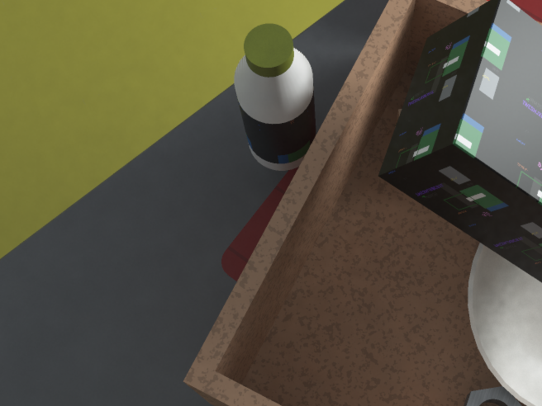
Input: Camera distance of pixel [165, 186]? I need it in m. Just the number.
Output: 0.699
Input: how far apart the bottle seen at [275, 97] and pixel [165, 186]
I need it in m. Just the number.
Output: 0.149
Input: Determine whether pixel [530, 29] is positioned farther from the camera than pixel [473, 356].
Output: No
Input: What's farther from the viewpoint: pixel [471, 41] or the bottle seen at [275, 97]?
Output: bottle seen at [275, 97]
Input: Kindly provide the distance between pixel [345, 278] and pixel [508, 382]. I need it in m. Just the number.
Output: 0.134
Input: Is pixel [339, 370] more distant from the camera than 0.3 m?
Output: Yes
Input: Let me know the depth of pixel [345, 278]. I need it in m. Just the number.
Output: 0.664
